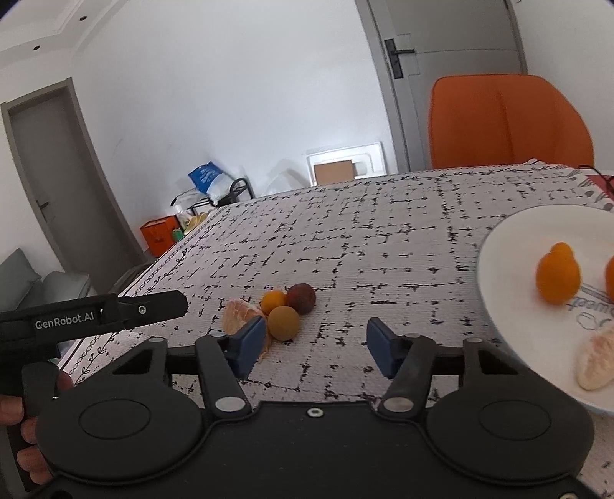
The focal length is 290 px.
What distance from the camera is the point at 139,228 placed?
2353 millimetres

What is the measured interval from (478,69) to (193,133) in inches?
73.56

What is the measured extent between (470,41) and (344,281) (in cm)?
158.8

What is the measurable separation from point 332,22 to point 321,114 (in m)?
0.57

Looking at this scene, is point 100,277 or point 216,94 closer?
point 216,94

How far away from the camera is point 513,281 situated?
168 mm

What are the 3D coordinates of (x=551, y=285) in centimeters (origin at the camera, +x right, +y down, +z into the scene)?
(15.8, 2.1, 14.3)

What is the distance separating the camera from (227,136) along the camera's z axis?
1.74 m

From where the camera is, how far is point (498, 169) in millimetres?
365

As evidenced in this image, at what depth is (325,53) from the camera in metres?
1.30

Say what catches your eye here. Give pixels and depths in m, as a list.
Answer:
- round tan-brown fruit (284,323): 0.207 m
- small orange kumquat (272,301): 0.230 m
- dark red plum-like fruit (301,298): 0.225 m

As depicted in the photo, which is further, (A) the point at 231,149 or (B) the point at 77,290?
(A) the point at 231,149

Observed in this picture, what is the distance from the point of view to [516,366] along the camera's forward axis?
6.4cm

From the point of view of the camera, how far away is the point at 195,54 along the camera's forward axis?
1.43 metres

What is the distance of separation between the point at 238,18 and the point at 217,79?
1.437ft

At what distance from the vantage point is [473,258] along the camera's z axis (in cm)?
22.5

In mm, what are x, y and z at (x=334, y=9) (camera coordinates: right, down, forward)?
(101, -1322, 1124)

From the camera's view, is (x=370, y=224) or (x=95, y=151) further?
(x=95, y=151)
